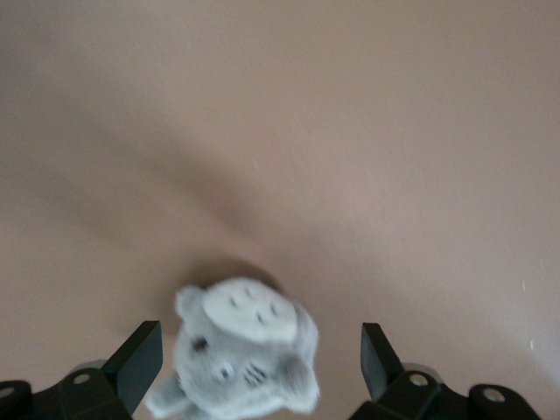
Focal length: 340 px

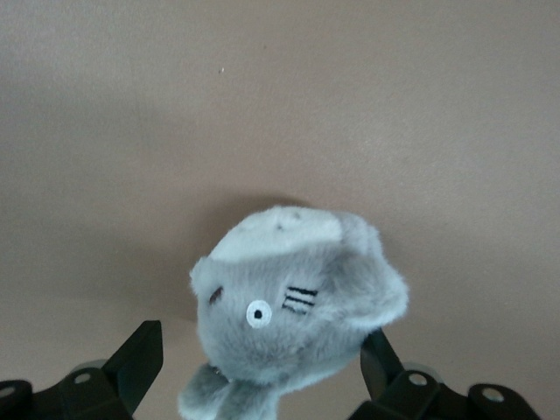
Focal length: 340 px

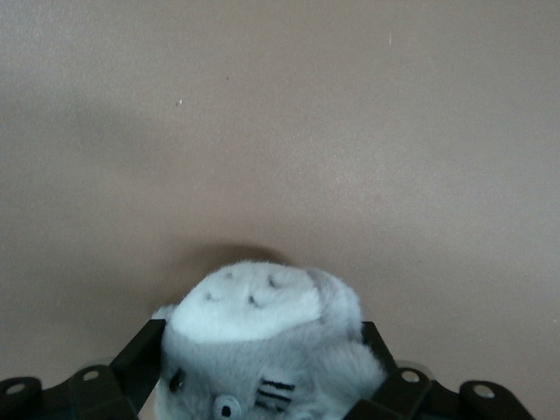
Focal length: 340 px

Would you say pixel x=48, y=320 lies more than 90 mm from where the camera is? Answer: yes
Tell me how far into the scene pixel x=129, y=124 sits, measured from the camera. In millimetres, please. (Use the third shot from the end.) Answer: roughly 211 mm
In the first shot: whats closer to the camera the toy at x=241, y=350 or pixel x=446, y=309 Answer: the toy at x=241, y=350
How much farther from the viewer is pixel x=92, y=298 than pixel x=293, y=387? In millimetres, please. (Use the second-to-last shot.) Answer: roughly 54 mm
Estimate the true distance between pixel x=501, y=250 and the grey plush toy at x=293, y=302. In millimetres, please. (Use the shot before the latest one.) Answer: roughly 158 mm
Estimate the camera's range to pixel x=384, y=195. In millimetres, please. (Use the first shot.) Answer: roughly 253 mm
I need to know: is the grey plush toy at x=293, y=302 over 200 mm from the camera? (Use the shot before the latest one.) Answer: no
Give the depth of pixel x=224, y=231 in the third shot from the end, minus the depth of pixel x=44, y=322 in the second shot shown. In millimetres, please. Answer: 54 mm
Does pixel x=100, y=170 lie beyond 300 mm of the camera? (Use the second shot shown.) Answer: no
